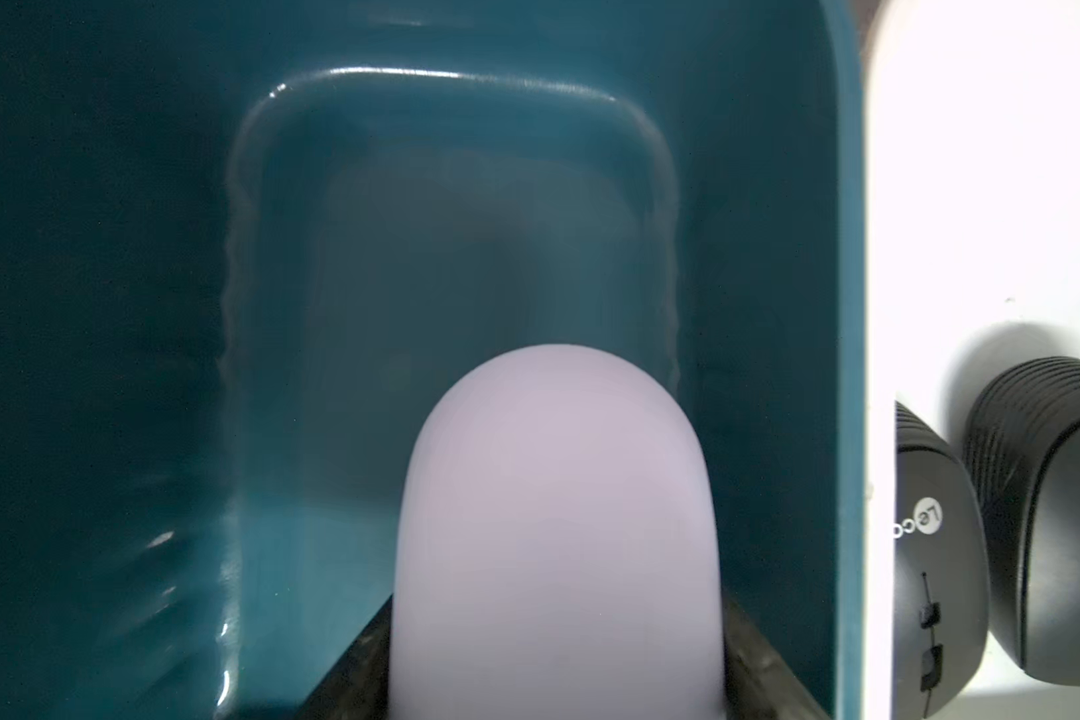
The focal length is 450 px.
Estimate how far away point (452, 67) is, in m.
0.134
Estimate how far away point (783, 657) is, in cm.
9.5
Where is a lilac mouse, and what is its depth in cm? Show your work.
Pixel: (555, 538)
Edge pixels: (396, 563), (717, 563)
Size in pixels = 717 − 396 = 321 px
Real size ≈ 5.1 cm
Distance = focal length × real size / size in pixels = 450 × 5.1 / 321 = 7.1 cm
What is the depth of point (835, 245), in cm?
8.3
